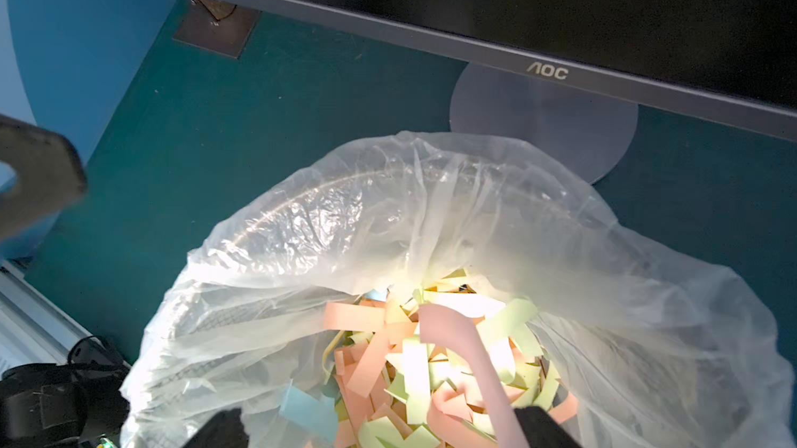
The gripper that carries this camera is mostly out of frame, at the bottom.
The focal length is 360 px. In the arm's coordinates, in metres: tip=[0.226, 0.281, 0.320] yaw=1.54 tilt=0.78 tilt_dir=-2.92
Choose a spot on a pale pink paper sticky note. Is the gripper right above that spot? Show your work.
Pale pink paper sticky note: at (344, 316)
Where the gripper would land: (440, 376)
Gap right in the image ≈ -0.073 m
Gap up in the image ≈ 0.043 m
Image right, in the arm's axes = (cos(yaw), sin(yaw)) = (cos(1.54), sin(1.54)) = (0.031, 1.000)
Image up, in the arm's axes = (-sin(yaw), cos(yaw)) = (-1.000, 0.031)
Move = gap right × image right + gap up × image up = -0.073 × (0.031, 1.000) + 0.043 × (-1.000, 0.031) = (-0.045, -0.072) m
Goal = tip + move = (0.226, 0.281) + (-0.045, -0.072) = (0.181, 0.209) m
Distance to move = √((-0.045)² + (-0.072)²) = 0.085 m
Lined up (within 0.02 m)? 0.085 ≥ 0.02, so no
